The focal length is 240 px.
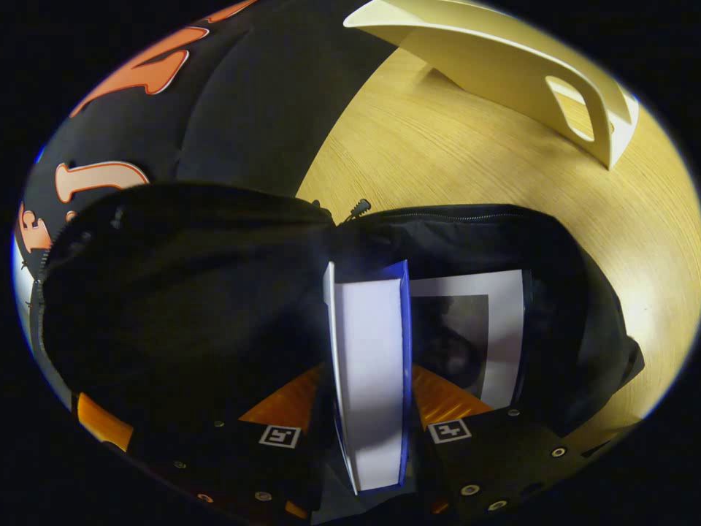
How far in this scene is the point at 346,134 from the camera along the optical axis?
416 mm

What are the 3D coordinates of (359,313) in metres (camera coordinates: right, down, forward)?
(0.004, 0.026, 0.104)

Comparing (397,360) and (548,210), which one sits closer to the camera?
(397,360)

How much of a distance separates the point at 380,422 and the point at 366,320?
0.209 feet

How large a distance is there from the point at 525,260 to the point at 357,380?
0.17m

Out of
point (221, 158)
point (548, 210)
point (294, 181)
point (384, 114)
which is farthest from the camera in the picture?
point (294, 181)

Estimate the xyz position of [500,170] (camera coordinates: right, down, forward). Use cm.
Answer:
(14.9, -10.6, 18.0)

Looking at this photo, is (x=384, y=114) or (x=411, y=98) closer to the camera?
(x=411, y=98)

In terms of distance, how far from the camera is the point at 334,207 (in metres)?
0.44

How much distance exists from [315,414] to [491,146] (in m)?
0.29

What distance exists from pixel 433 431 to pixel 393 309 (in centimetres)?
6.5

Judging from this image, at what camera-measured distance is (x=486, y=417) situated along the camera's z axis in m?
0.06

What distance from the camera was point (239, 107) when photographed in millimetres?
308

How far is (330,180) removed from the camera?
1.516 ft

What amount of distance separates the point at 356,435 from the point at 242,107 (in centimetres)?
53.4

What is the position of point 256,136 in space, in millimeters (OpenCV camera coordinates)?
(-197, -300, 393)

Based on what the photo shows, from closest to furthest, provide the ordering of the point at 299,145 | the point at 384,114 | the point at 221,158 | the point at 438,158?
the point at 438,158 → the point at 384,114 → the point at 221,158 → the point at 299,145

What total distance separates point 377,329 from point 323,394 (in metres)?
0.05

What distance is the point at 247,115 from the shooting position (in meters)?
0.34

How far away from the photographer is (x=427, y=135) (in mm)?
254

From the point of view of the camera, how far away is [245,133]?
14.59 inches

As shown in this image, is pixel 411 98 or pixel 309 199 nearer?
pixel 411 98

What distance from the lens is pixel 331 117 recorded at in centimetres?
43.4
